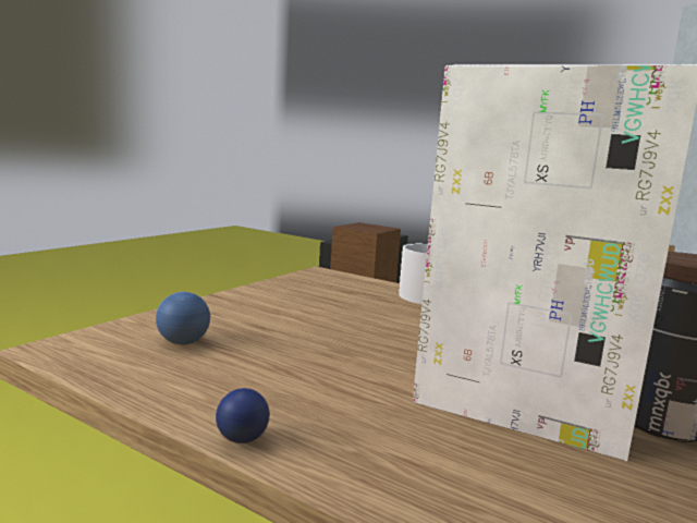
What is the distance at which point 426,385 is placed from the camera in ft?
1.554

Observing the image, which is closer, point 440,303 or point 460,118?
point 460,118

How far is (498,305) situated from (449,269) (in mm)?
49

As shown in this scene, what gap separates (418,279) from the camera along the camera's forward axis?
79.0 cm

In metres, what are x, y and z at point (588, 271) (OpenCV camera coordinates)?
(0.179, 0.008, 0.400)

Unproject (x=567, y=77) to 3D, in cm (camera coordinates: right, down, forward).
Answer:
(15.7, -13.2, 38.5)

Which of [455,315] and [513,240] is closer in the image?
[513,240]

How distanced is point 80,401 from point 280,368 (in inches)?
7.07

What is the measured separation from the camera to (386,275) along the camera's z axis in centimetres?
238.1

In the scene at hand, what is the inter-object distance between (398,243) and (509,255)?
2.012 meters

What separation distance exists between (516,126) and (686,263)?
0.174 metres

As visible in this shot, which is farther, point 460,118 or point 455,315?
point 455,315

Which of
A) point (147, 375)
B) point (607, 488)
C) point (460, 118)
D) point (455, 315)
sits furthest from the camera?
point (147, 375)

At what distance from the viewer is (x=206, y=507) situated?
156.6 cm

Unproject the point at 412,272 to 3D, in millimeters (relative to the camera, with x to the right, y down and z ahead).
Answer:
(94, 17, 795)

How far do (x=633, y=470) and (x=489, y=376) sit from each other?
12.1cm

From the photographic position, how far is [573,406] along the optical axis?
42.1 centimetres

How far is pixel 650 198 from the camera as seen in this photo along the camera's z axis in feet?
1.230

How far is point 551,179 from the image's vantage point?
401mm

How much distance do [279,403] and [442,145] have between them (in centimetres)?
25.8

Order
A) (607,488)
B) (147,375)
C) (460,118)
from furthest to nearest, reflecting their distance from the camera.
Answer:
1. (147,375)
2. (460,118)
3. (607,488)

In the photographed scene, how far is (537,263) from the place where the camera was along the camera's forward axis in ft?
1.363

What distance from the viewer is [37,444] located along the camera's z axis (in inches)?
71.71
